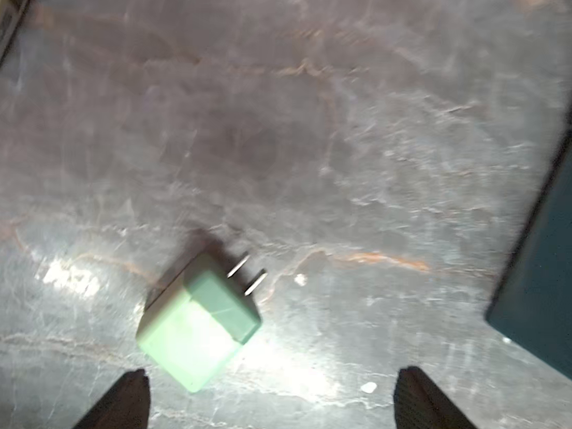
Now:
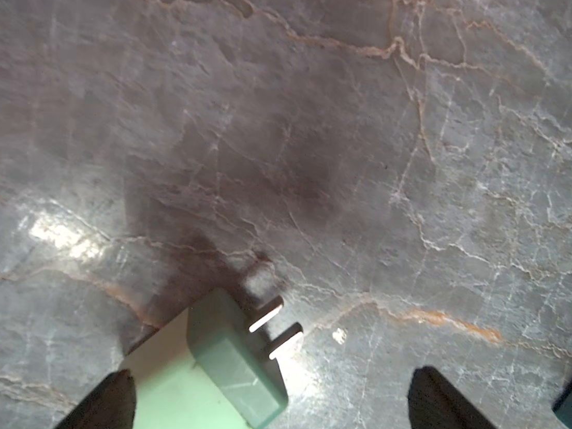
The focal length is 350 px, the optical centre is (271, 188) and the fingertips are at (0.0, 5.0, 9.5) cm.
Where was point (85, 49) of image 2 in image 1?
[91, 103]
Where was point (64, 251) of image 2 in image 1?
[93, 242]
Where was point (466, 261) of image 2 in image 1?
[388, 210]
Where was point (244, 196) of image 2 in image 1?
[213, 186]
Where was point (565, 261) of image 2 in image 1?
[467, 200]
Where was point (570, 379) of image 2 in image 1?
[493, 293]
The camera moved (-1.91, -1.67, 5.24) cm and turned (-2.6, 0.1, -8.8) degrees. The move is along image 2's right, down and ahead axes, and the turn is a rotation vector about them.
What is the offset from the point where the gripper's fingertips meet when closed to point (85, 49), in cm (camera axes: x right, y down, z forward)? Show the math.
Same point in image 1: (91, 103)
Lens distortion: small
Without the rotation = (91, 103) rotated by (2.6, -0.1, 8.8) degrees = (104, 59)
Parallax in x = 104 - 85 = 19 px
Pixels from centre = 104 - 271 = -167 px
Depth = (focal length · move right - pixels from centre · move ahead) / parallax = (350 · (-1.91) - (-167) · 5.24) / 19 = (-668.5 - (-875.08)) / 19 = 206.58 / 19 = 10.9 cm
Right of the camera ≈ -5.8 cm
Down from the camera ≈ -4.1 cm
Offset = (right, down, depth) - fingertips = (-5.8, -4.1, 10.9) - (0.0, 5.0, 9.5) = (-5.8, -9.1, 1.4) cm
Would closing now pinch that exact spot? no
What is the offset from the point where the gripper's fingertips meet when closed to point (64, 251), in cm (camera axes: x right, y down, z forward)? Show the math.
Same point in image 1: (93, 242)
Lens distortion: small
Without the rotation = (93, 242) rotated by (2.6, -0.1, 8.8) degrees = (88, 198)
Parallax in y = 198 - 251 = -53 px
Pixels from centre = 198 - 188 = 10 px
Depth = (focal length · move down - pixels from centre · move ahead) / parallax = (350 · (-1.67) - 10 · 5.24) / (-53) = (-584.5 - 52.4) / (-53) = -636.9 / (-53) = 12.0 cm
Right of the camera ≈ -7.1 cm
Down from the camera ≈ 2.0 cm
Offset = (right, down, depth) - fingertips = (-7.1, 2.0, 12.0) - (0.0, 5.0, 9.5) = (-7.1, -3.0, 2.5) cm
Would closing now pinch that exact spot? no
